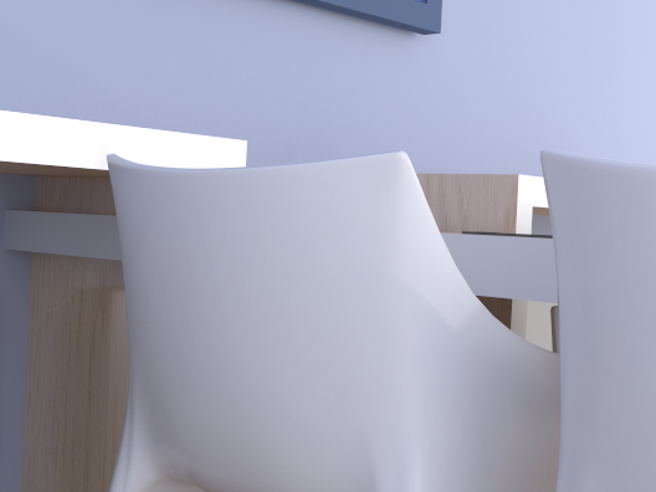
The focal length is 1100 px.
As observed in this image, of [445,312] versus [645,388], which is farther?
[445,312]

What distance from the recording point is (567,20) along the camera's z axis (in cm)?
325

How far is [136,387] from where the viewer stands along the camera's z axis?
1.28 meters

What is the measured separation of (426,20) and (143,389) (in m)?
1.58

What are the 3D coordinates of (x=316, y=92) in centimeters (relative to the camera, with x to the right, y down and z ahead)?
(-3, -34, 244)

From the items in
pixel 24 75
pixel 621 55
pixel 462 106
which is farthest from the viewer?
pixel 621 55

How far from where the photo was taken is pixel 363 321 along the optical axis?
1036 millimetres

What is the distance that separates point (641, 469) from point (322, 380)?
322 mm

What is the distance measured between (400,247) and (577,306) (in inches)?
7.5

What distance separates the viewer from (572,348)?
2.97 ft

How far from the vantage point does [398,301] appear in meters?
1.03

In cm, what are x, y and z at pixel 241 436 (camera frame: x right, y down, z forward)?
(-9, 20, 113)

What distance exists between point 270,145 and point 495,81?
2.91 ft

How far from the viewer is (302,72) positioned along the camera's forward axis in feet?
7.89

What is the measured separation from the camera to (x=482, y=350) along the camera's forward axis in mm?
1101

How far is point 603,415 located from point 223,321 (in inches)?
15.6

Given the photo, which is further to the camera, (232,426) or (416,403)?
(232,426)

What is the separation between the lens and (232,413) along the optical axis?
113 centimetres

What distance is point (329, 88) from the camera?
8.11 ft

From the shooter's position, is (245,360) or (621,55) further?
(621,55)

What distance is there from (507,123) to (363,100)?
622 millimetres

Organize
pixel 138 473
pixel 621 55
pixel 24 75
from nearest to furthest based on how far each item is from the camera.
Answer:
1. pixel 138 473
2. pixel 24 75
3. pixel 621 55

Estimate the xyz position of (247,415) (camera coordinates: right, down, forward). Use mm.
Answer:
(-81, 171, 1114)
